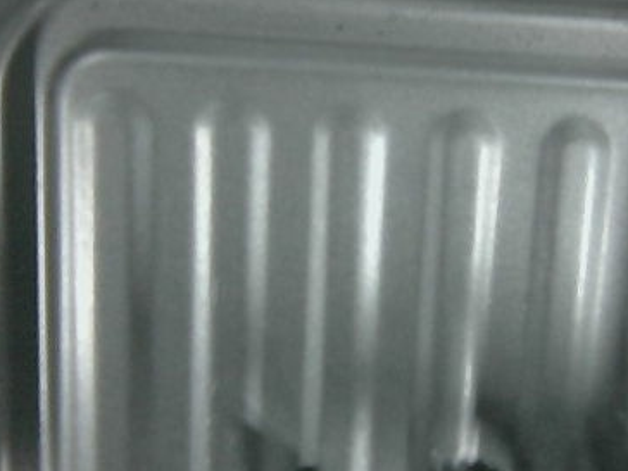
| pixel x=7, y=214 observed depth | 0.148 meters |
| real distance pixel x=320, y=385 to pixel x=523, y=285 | 0.042 meters |
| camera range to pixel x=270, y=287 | 0.147 meters |
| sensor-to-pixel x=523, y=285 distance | 0.143 meters |
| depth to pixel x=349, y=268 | 0.145 meters |
